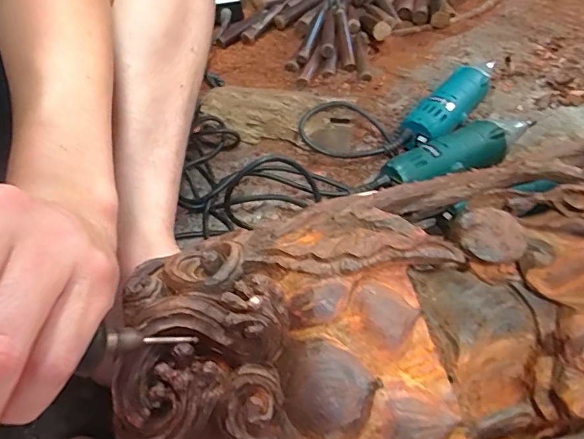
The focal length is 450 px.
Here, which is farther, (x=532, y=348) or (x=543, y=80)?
(x=543, y=80)

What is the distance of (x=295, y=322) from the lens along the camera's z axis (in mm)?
209

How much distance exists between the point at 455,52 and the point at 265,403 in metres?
0.701

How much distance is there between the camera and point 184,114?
1.316 feet

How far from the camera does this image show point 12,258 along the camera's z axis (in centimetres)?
13.7

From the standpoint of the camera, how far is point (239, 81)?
0.725 m

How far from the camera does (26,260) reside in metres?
0.139

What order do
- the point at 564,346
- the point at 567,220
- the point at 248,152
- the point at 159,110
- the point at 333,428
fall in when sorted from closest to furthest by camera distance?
the point at 333,428 < the point at 564,346 < the point at 567,220 < the point at 159,110 < the point at 248,152

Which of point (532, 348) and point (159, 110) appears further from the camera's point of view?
point (159, 110)

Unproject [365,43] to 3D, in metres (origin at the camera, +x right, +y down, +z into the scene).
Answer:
(0.121, -0.292, 0.749)

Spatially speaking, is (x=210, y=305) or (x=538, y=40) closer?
(x=210, y=305)

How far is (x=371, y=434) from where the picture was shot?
197 millimetres

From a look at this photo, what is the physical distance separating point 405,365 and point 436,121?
0.407 metres

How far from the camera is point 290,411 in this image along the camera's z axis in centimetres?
19.6

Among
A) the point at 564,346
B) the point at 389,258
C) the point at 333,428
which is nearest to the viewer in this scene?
the point at 333,428

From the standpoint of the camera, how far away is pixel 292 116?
0.595 metres

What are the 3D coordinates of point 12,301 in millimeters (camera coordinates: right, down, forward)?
(-83, 24, 130)

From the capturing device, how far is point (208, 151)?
0.613m

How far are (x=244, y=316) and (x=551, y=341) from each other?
163 mm

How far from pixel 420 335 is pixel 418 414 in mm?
33

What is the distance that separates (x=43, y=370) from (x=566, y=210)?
9.26 inches

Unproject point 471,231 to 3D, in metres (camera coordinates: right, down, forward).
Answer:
(0.084, 0.006, 0.217)

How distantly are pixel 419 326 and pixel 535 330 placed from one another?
0.081 m
